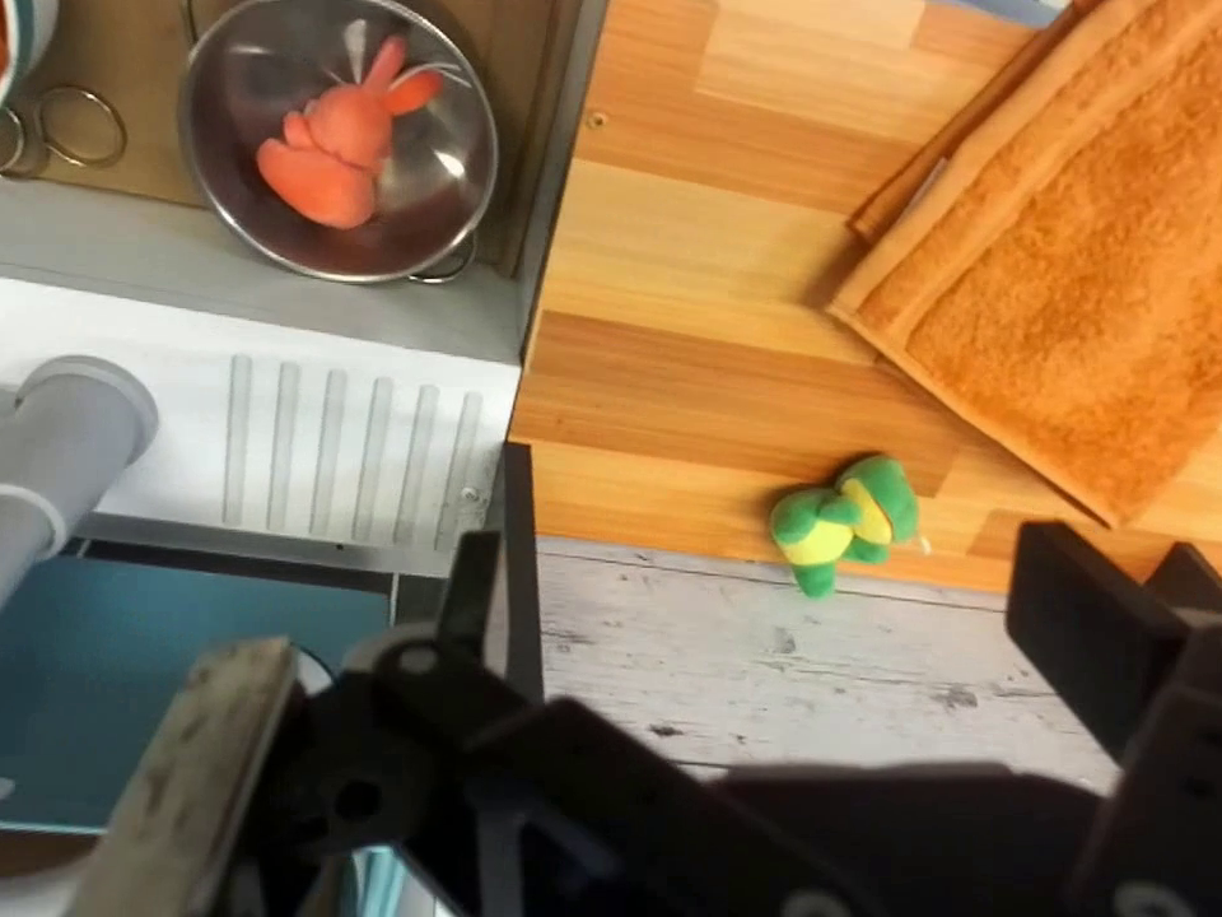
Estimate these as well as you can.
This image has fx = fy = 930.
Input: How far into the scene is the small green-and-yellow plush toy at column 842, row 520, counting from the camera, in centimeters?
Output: 40.0 cm.
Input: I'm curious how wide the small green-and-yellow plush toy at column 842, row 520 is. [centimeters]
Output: Approximately 4.2 cm.
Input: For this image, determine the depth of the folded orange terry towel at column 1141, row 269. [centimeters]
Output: Somewhere near 35.0 cm.
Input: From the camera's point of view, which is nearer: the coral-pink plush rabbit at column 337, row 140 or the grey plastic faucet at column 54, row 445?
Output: The nearer one is the grey plastic faucet.
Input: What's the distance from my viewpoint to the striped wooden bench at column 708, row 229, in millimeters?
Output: That's 352 mm.
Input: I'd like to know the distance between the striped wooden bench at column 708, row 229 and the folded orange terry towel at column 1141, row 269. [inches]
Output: That's roughly 6.4 in.
